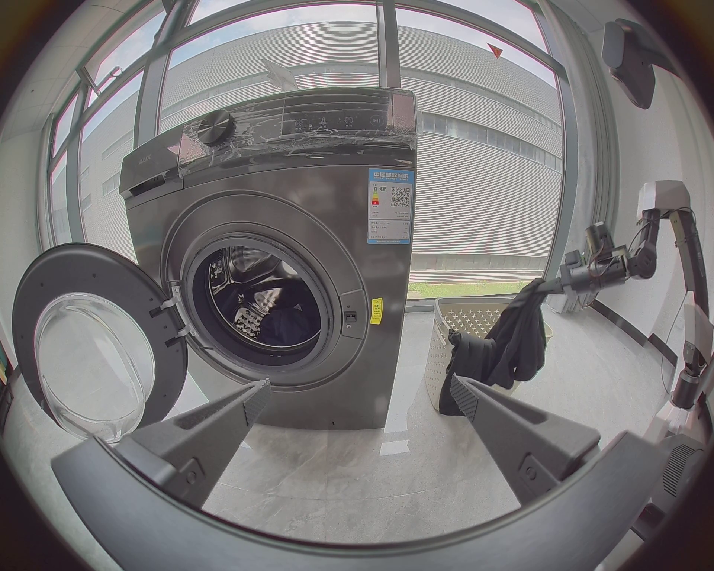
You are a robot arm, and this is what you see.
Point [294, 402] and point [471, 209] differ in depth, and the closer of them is point [294, 402].
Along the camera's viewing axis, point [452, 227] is 1074 millimetres out.
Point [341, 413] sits 483 millimetres from the camera.
